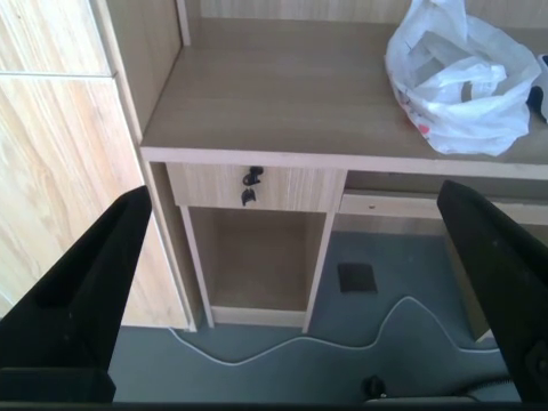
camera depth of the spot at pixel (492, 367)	1.012 m
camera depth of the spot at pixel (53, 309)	0.077 m
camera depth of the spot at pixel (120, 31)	0.453 m
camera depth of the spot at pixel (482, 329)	1.039 m
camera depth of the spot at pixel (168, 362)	0.953 m
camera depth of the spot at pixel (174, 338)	0.993 m
